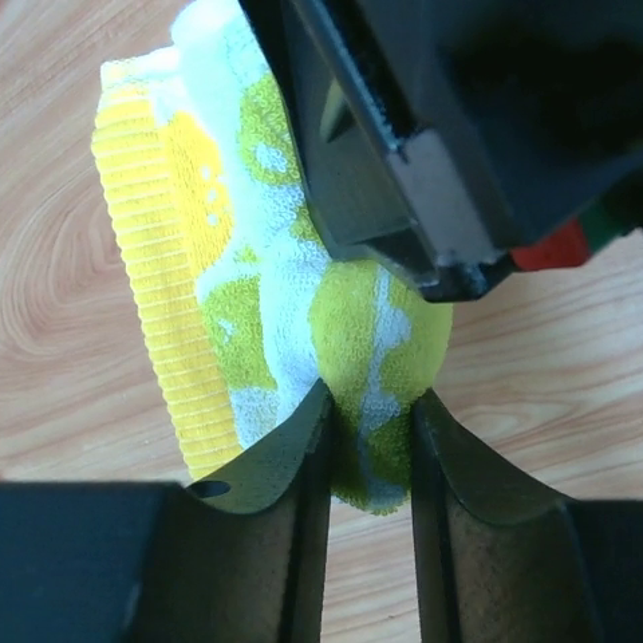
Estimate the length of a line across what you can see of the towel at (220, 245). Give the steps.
Actual span ~ 14.2 cm
Edges: (102, 77), (400, 503)
Span in the image = sqrt((400 - 102)**2 + (503 - 77)**2) = 520 px
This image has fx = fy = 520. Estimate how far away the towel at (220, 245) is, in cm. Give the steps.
Depth = focal length * actual span / span in the image = 520 * 14.2 / 520 = 14.2 cm
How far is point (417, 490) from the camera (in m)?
0.105
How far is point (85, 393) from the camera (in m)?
0.191
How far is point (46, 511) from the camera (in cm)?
3.3
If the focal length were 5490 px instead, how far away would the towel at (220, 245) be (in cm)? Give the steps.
Depth = focal length * actual span / span in the image = 5490 * 14.2 / 520 = 149.9 cm
